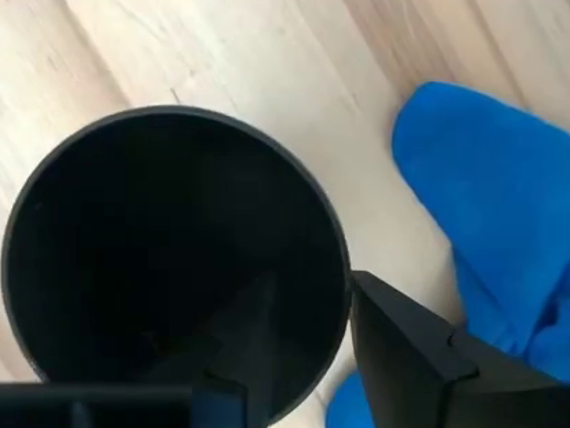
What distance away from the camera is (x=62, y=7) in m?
0.210

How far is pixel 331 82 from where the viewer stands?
0.215 meters

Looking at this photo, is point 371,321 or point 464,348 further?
point 371,321

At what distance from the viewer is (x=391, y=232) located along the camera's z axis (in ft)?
0.735

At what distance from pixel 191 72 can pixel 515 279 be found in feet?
0.601

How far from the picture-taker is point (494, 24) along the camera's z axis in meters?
0.210

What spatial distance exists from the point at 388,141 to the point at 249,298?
0.151 meters

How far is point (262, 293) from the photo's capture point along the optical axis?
0.092m

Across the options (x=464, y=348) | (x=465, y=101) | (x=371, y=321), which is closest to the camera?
(x=464, y=348)

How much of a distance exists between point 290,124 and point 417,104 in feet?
0.195

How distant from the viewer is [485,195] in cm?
21.2

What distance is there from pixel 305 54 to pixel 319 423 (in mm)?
188

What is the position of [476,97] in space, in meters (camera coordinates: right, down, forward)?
(0.087, -0.053, 0.205)

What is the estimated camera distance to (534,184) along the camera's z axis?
21.0cm

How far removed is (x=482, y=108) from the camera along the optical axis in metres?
0.205

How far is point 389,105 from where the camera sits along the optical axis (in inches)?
8.51

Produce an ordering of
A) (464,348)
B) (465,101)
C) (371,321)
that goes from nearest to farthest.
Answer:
(464,348), (371,321), (465,101)

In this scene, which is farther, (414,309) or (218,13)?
(218,13)

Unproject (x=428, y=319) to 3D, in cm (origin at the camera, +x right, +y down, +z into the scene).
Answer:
(2.6, 1.9, 8.0)

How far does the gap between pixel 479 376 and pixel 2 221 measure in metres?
0.239

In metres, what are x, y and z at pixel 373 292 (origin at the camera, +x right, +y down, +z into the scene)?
(0.018, 0.016, 0.094)

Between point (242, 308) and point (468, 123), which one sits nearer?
point (242, 308)
